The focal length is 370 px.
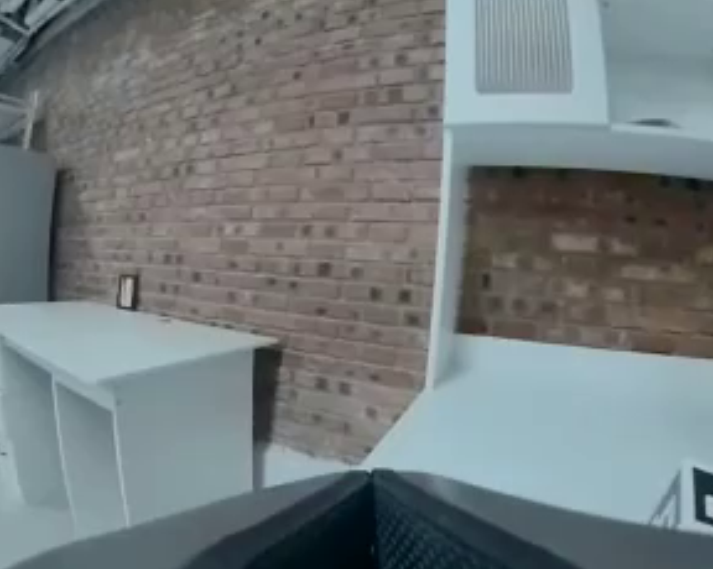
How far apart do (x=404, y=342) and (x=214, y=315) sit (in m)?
0.720

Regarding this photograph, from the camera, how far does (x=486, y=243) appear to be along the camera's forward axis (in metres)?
0.957

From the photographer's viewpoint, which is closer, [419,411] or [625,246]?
[419,411]

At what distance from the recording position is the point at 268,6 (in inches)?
48.77

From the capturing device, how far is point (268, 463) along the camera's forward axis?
4.043ft

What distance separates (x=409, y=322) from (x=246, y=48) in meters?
1.187

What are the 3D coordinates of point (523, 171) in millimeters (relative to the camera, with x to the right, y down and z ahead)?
(438, -301, 913)

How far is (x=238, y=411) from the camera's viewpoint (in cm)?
105.7

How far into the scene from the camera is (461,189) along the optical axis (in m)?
0.897

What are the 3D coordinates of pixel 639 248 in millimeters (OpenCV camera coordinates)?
(711, -96, 798)

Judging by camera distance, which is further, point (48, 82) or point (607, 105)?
point (48, 82)

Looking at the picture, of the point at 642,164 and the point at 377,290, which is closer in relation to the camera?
the point at 642,164

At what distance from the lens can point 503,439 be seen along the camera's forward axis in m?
0.489

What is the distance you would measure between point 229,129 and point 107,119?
0.899m

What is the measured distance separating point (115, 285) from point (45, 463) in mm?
827

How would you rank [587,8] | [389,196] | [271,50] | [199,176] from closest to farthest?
[587,8], [389,196], [271,50], [199,176]

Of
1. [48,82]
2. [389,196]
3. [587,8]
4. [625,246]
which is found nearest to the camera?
[587,8]

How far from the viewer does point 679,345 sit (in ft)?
2.473

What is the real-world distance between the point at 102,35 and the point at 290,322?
206.9cm

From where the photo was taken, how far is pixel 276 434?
4.006 feet

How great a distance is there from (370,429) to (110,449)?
2.534ft

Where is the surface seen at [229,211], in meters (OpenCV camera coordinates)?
(-0.457, -0.264, 1.298)

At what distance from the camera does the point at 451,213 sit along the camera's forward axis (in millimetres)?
752
